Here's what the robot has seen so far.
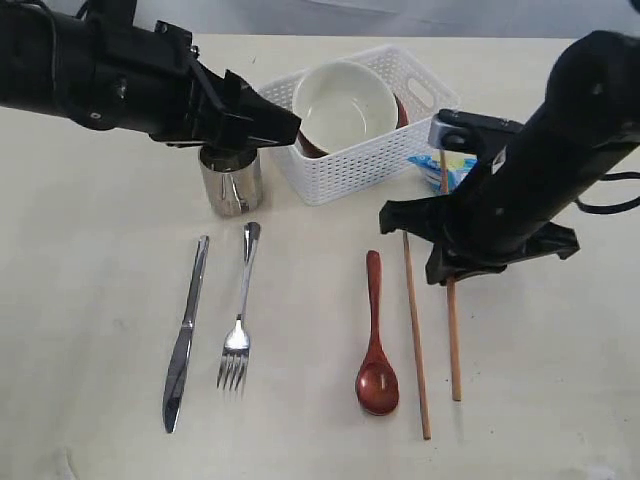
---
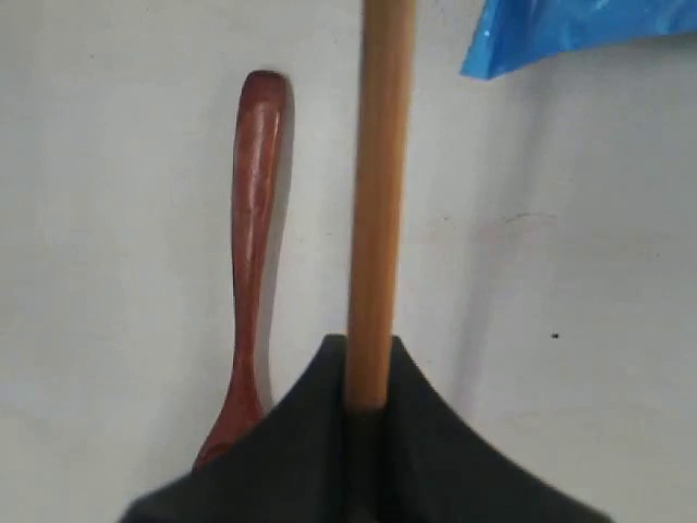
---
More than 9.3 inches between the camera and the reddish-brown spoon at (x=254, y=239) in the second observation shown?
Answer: Nope
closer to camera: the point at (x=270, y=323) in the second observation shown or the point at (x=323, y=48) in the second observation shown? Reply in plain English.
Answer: Going with the point at (x=323, y=48) in the second observation shown.
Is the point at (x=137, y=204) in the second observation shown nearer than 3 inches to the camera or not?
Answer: Nope
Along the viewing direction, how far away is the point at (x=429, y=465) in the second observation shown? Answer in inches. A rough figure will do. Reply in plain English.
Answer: It's roughly 3 inches from the lens.
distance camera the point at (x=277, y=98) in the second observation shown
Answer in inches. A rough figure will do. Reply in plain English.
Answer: It's 7 inches away.
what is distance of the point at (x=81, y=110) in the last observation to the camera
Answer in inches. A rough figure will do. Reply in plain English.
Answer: Approximately 8 inches.
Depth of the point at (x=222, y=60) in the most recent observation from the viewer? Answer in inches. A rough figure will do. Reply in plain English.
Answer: Estimated at 7 inches.
